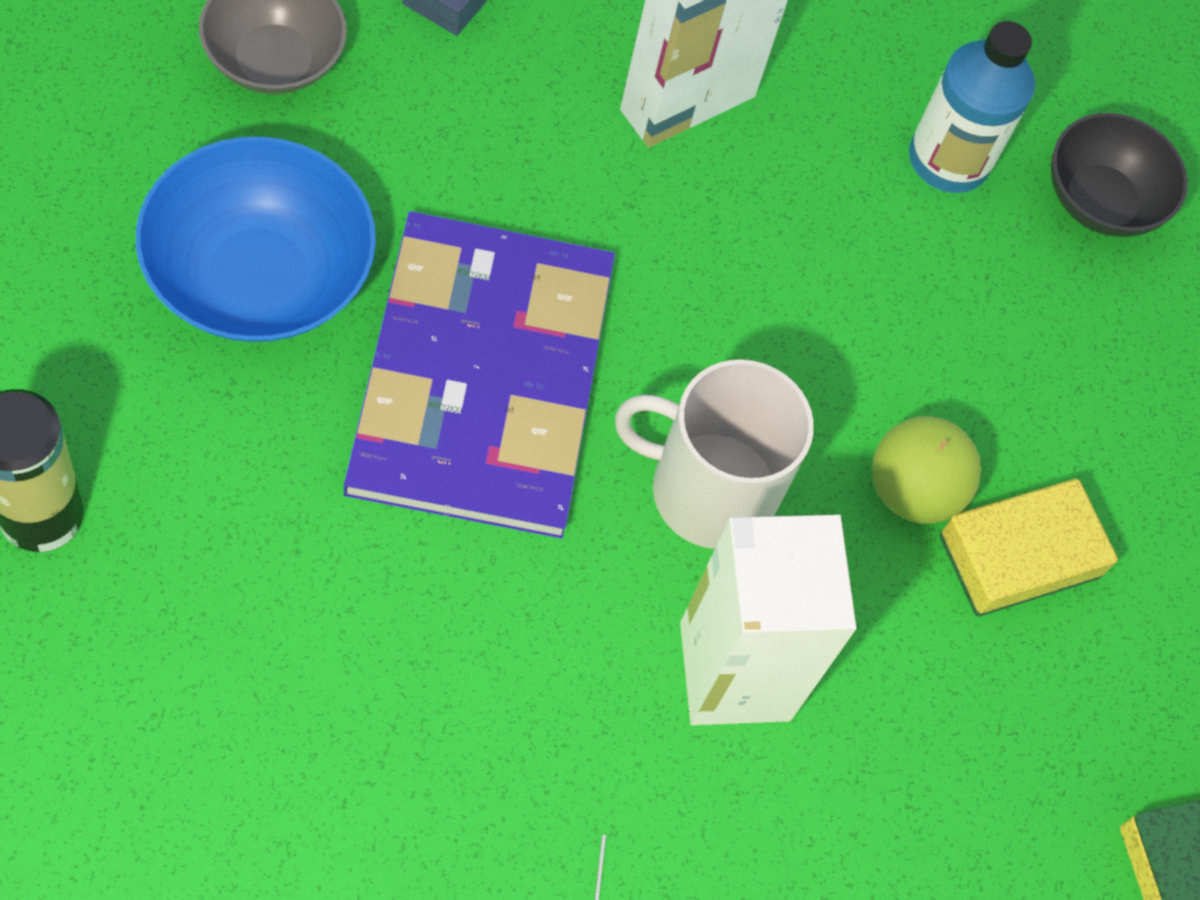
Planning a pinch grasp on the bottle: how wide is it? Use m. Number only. 0.06
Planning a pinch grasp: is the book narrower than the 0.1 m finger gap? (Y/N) N.
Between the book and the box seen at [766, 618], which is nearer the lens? box
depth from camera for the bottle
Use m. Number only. 1.37
